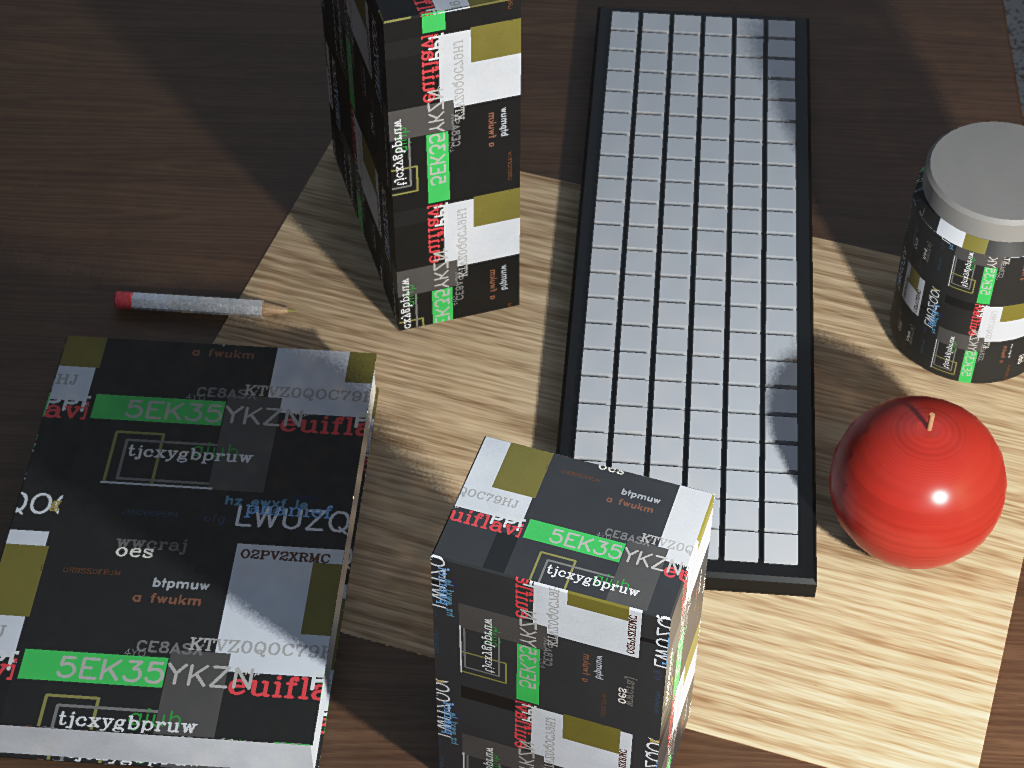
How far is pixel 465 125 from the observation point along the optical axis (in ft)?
3.459

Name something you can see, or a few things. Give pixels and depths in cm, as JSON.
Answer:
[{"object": "pencil", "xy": [197, 304], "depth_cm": 114.9}]

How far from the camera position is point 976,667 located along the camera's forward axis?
3.285 feet

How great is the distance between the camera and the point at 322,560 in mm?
1008

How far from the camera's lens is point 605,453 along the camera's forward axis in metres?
1.067

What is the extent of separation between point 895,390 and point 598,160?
22.4 centimetres

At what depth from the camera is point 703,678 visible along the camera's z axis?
99.7cm

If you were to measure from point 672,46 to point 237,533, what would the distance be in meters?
0.447

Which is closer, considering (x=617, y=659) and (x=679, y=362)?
(x=617, y=659)

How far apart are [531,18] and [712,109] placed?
151mm

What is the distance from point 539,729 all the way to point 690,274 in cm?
33.4

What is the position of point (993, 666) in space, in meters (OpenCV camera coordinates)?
(0.226, 0.132, 1.002)

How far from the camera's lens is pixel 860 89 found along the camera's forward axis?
1.284 m

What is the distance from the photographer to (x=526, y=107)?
1273mm

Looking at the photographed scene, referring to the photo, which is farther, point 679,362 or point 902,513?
point 679,362

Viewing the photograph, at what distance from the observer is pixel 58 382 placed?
1.084m

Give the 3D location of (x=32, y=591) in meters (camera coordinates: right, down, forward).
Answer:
(-0.223, 0.097, 0.995)

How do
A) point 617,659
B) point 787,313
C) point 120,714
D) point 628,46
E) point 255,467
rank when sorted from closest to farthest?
1. point 617,659
2. point 120,714
3. point 255,467
4. point 787,313
5. point 628,46
